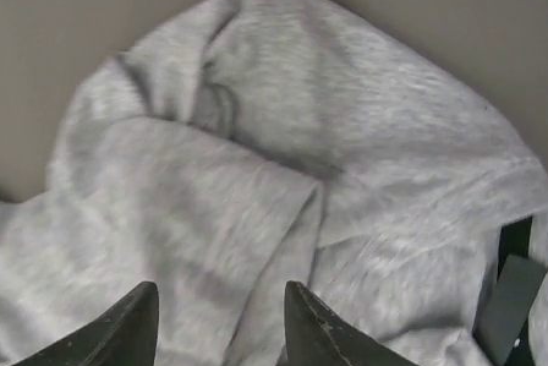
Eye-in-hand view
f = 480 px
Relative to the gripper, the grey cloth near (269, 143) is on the right.
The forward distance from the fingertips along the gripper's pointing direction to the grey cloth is 9.5 centimetres.
